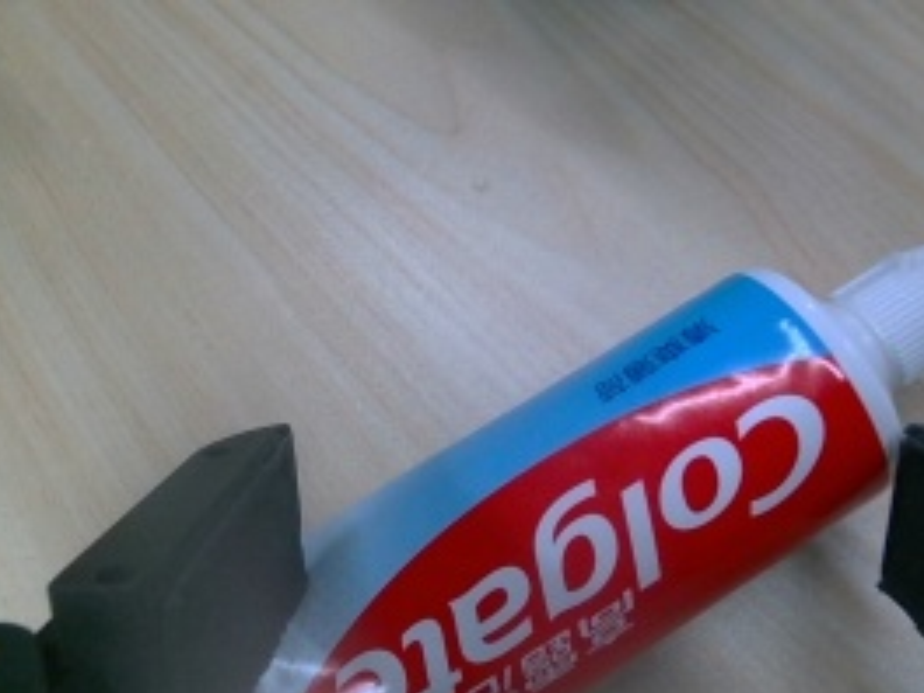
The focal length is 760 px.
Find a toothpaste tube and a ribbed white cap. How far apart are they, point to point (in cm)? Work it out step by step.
Toothpaste tube: at (544, 551), depth ≈ 9.7 cm
Ribbed white cap: at (918, 299), depth ≈ 11.2 cm
Offset across the image ≈ 6.6 cm
Depth offset = 11.2 - 9.7 = 1.5 cm
Total distance = √(offset across the image² + depth offset²) = √(6.6² + 1.5²) = 6.8 cm
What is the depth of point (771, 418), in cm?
9.8
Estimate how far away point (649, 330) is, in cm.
11.0
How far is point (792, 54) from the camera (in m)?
0.151
